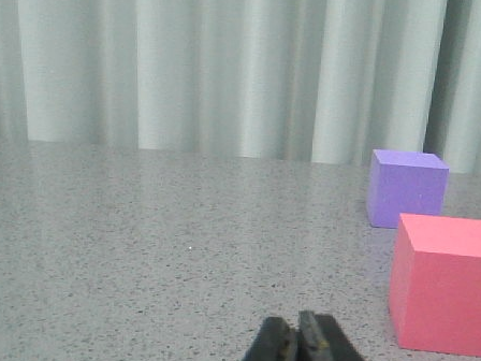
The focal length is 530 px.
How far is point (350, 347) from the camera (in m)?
0.101
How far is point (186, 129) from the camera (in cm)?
70.7
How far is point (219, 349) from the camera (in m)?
0.281
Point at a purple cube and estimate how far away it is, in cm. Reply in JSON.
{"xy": [408, 182], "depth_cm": 46.8}
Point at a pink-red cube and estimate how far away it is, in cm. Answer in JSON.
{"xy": [458, 271], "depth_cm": 27.7}
